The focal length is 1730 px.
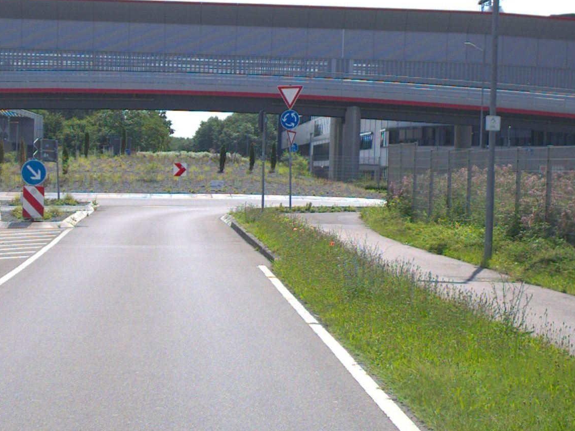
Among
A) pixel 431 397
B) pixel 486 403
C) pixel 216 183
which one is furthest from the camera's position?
pixel 216 183

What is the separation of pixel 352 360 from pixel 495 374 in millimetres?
1994

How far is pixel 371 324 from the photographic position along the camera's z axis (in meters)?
15.5

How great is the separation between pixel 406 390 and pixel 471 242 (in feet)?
69.1

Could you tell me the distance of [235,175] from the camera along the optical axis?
236 feet

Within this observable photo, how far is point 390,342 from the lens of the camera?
44.5 ft

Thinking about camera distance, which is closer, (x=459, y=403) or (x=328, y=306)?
(x=459, y=403)

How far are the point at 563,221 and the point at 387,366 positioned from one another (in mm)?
17646

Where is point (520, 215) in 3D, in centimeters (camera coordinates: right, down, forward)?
(447, 0, 3359)

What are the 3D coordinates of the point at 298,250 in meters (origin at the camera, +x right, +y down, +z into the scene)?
(0.17, 0.55, 27.10)

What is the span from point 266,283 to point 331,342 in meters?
7.00

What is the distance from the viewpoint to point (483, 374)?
1174 cm

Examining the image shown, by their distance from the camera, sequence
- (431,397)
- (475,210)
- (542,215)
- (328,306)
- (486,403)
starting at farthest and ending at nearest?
1. (475,210)
2. (542,215)
3. (328,306)
4. (431,397)
5. (486,403)

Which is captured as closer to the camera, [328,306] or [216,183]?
[328,306]

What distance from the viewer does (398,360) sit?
12.9m

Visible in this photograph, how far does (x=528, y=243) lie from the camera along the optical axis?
98.5 feet

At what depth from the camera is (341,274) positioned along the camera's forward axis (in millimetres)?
21814

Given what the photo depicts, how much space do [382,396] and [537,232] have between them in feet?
69.0

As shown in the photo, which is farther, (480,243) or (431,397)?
(480,243)

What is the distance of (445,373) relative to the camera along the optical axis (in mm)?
11659

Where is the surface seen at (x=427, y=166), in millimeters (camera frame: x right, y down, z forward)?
(3681, -1271, 45839)

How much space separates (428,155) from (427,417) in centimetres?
3553

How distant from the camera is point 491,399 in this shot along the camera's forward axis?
10.6 metres
